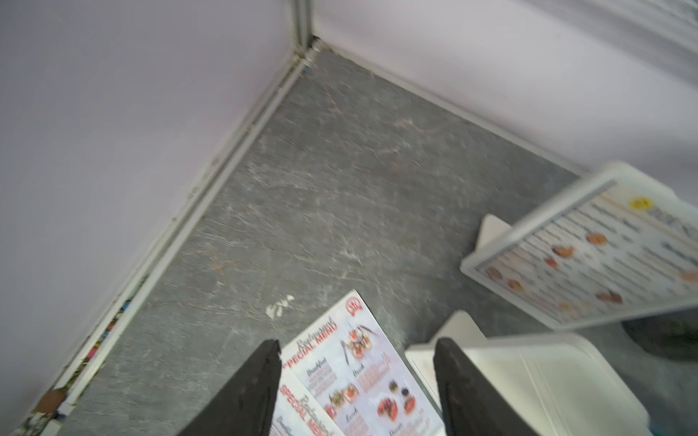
Q: Can you tell how far pixel [550, 269] is from the camera (mm)? Roughly is fine.
A: 298
Q: Can you tell how far the empty holder @ [550, 377] is from the camera (mm)? Roughly is fine.
A: 183
Q: Can you tell how far pixel [351, 111] is from the camera (mm)? Roughly is fine.
A: 444
Q: Can you tell how far the pink menu @ [359, 377] is from the camera (mm)? Roughly is fine.
A: 325
Q: Can you tell how far pixel [326, 368] is from the camera (mm)? Roughly is fine.
A: 325
